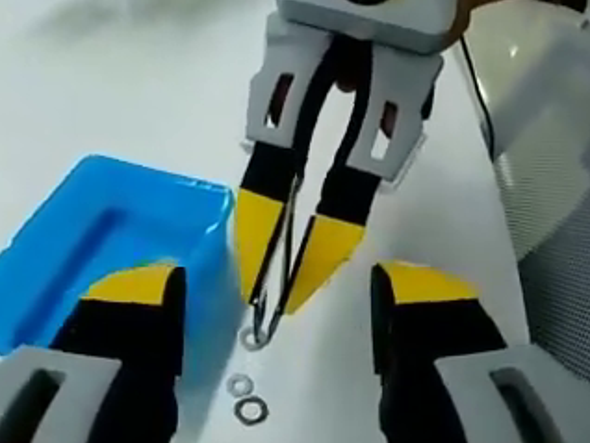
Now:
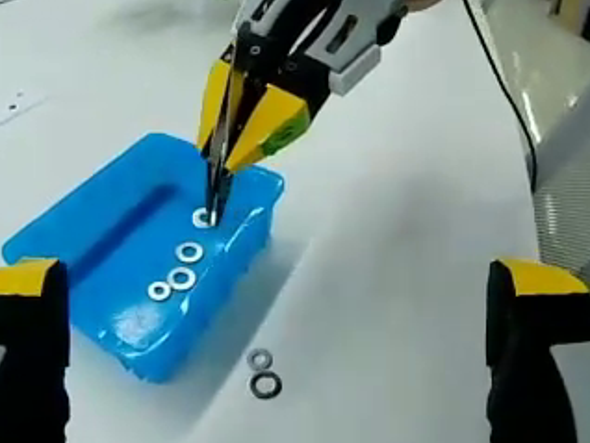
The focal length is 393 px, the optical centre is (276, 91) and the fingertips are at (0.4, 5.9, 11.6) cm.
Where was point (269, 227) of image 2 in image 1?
[227, 243]
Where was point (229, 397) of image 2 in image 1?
[216, 426]
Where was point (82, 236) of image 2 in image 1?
[36, 277]
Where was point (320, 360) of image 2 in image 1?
[302, 380]
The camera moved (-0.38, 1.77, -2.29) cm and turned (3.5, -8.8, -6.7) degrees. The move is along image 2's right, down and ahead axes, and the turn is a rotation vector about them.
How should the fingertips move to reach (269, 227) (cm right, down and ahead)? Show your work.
Same point in image 1: (227, 243)
Lens distortion: small
Without the rotation = (227, 243) rotated by (-3.5, 8.8, 6.7) degrees = (268, 266)
Parallax in y = 266 - 227 = 39 px
Pixels from centre = 266 - 91 = 175 px
Depth = (focal length * move down - pixels from centre * move ahead) / parallax = (393 * 1.77 - 175 * (-2.29)) / 39 = (695.61 - (-400.75)) / 39 = 1096.36 / 39 = 28.1 cm
Right of the camera ≈ -0.5 cm
Down from the camera ≈ 10.1 cm
Offset = (right, down, depth) - fingertips = (-0.5, 10.1, 28.1) - (0.4, 5.9, 11.6) = (-0.9, 4.2, 16.5) cm
Would the fingertips close on that exact spot? no
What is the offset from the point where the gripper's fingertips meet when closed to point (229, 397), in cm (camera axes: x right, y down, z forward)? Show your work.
Same point in image 1: (216, 426)
Lens distortion: too large to triangulate
Estimated depth ≈ 17.0 cm
Right of the camera ≈ -2.6 cm
Down from the camera ≈ 17.2 cm
Offset = (right, down, depth) - fingertips = (-2.6, 17.2, 17.0) - (0.4, 5.9, 11.6) = (-3.0, 11.3, 5.4) cm
Would the fingertips close on that exact spot? no
